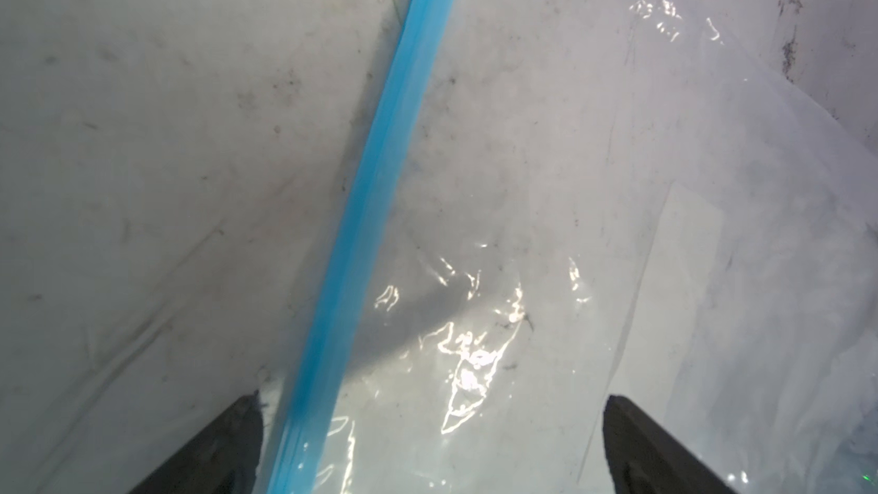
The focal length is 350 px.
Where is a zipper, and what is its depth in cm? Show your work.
Location: (373, 180)
Opposite edges: (343, 214), (384, 226)
Apparent size = √((384 − 343)² + (226 − 214)²) = 43 px
Physical size ≈ 1.2 cm
Depth = focal length × physical size ÷ apparent size = 350 × 1.2 ÷ 43 = 9.8 cm
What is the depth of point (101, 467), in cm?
8.4
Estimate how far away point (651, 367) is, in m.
0.176
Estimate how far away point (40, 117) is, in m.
0.072
